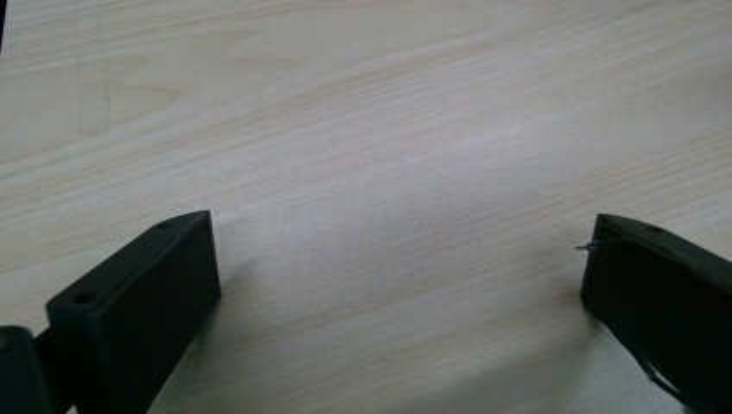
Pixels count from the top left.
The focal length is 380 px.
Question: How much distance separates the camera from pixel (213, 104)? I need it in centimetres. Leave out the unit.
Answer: 13.0

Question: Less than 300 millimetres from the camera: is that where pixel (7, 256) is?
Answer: yes

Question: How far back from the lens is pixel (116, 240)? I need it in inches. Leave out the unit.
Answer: 4.3

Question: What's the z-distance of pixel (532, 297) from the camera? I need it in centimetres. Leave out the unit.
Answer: 10.2

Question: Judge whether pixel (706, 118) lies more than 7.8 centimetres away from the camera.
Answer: yes

